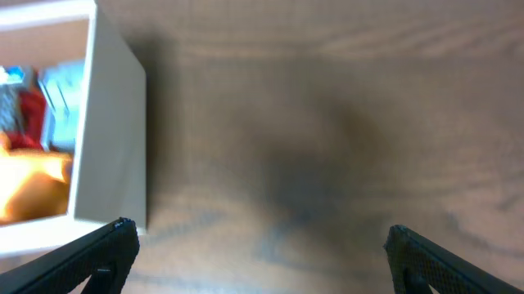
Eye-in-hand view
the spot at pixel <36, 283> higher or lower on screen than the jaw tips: lower
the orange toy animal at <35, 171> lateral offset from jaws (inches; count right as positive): -7
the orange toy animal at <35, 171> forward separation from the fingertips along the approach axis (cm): 10
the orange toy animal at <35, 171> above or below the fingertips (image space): above
